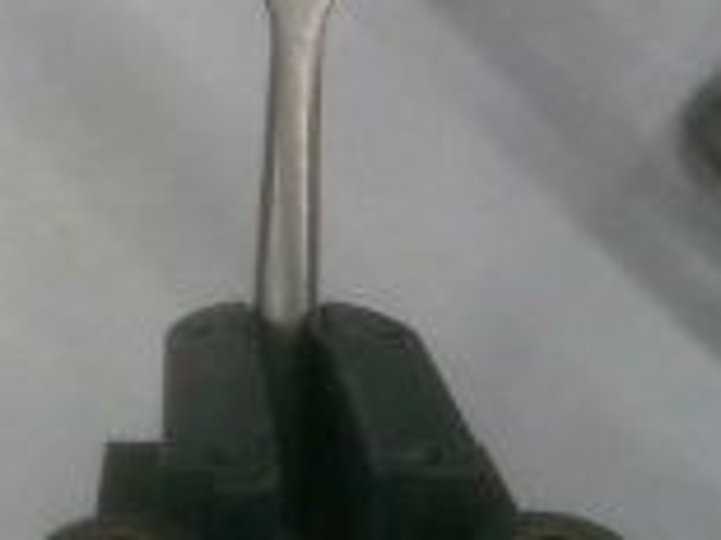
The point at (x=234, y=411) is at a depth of 78 millimetres.
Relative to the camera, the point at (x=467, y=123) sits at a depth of 177 millimetres.
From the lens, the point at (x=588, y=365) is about 170 millimetres away.
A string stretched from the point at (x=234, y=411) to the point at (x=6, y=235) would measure 95 millimetres.
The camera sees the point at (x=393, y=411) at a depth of 78 millimetres.
